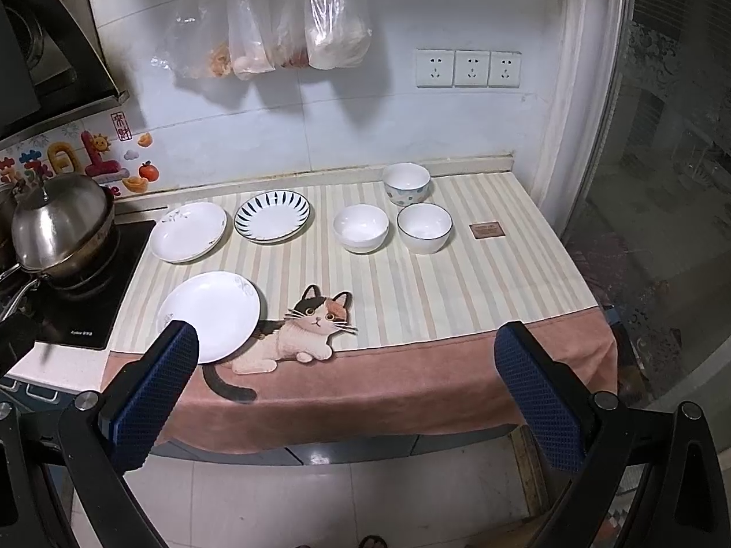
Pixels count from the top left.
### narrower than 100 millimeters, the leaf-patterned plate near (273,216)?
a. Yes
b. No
b.

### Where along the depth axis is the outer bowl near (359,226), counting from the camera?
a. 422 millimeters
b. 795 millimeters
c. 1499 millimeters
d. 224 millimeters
b.

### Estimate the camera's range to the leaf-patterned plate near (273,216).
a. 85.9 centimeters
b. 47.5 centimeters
a.

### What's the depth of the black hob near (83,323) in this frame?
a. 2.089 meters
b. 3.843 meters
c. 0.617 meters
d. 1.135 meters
c.

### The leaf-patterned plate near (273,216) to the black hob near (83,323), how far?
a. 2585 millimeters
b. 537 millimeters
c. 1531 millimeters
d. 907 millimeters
b.

